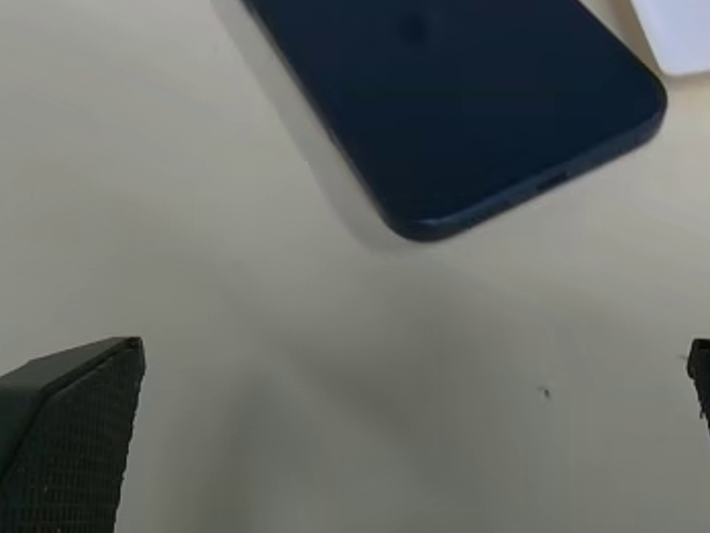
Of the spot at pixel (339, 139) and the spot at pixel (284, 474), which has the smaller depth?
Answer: the spot at pixel (284, 474)
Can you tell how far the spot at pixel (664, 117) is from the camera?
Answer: roughly 6.7 inches
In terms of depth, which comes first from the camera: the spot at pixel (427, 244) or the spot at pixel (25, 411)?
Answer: the spot at pixel (25, 411)
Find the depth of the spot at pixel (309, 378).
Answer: roughly 5.9 inches
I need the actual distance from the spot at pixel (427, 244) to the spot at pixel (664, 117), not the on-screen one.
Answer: roughly 2.3 inches
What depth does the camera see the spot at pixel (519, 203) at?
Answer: roughly 6.5 inches
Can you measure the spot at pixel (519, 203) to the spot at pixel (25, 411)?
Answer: roughly 4.6 inches
